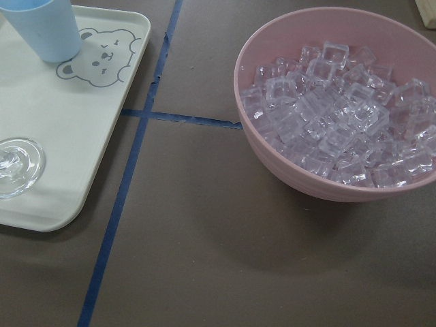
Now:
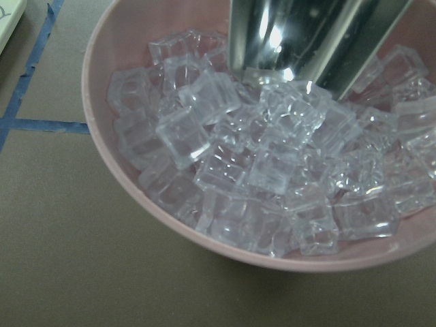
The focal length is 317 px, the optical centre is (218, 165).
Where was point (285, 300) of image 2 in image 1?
[337, 233]
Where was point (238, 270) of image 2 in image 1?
[306, 214]
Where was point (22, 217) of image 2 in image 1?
[165, 174]
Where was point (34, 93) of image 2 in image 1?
[162, 95]
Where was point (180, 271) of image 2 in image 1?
[269, 212]
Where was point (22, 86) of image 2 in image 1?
[153, 89]
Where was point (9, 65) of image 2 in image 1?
[142, 75]
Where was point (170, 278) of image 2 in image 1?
[263, 216]
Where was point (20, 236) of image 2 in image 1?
[165, 185]
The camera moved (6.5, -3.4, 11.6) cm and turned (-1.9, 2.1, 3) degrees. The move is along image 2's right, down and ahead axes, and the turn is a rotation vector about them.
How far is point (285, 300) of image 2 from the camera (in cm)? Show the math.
Same point in image 1: (337, 233)
Lens distortion: small
Without the rotation = (337, 233) rotated by (1.9, -2.1, -3) degrees = (326, 215)
Disparity in y = 215 − 300 = -85 px
Pixels from centre = 215 − 165 = 50 px
Depth = (focal length × move down − pixels from centre × move ahead) / disparity = (317 × (-3.4) − 50 × 11.6) / (-85) = (-1077.8 − 580) / (-85) = -1657.8 / (-85) = 19.5 cm
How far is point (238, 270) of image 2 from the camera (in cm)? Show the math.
Same point in image 1: (306, 214)
Lens distortion: small
Without the rotation = (306, 214) rotated by (1.9, -2.1, -3) degrees = (295, 199)
Disparity in y = 199 − 270 = -71 px
Pixels from centre = 199 − 165 = 34 px
Depth = (focal length × move down − pixels from centre × move ahead) / disparity = (317 × (-3.4) − 34 × 11.6) / (-71) = (-1077.8 − 394.4) / (-71) = -1472.2 / (-71) = 20.7 cm
